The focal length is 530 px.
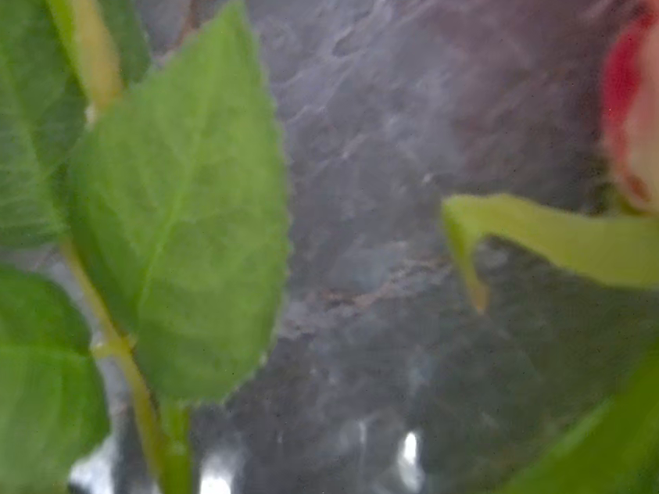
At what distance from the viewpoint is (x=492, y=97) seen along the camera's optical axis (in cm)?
8.6

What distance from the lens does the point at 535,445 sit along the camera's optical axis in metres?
0.101

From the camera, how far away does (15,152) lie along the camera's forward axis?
0.213 ft

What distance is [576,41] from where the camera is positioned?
86mm

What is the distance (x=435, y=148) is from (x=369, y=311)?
0.083ft

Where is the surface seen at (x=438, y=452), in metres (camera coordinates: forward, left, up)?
(0.099, -0.017, -0.032)

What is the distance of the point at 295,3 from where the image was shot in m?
0.078

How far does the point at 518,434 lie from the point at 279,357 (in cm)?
4.0

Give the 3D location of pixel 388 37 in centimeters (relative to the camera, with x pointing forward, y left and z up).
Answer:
(8.1, -0.7, 2.8)

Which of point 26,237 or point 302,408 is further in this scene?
point 302,408

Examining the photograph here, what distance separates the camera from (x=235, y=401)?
0.300ft

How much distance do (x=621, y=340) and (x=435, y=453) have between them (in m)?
0.032

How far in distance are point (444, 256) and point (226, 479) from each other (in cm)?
5.2

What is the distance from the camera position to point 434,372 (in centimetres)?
9.5

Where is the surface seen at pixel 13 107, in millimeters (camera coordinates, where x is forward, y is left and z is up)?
(63, 42, 18)

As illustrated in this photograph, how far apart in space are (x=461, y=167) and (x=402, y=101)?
13 millimetres

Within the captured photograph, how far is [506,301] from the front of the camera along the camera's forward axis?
0.094 meters

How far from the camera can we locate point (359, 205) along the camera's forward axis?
0.087 meters

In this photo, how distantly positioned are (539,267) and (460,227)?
1.4 centimetres
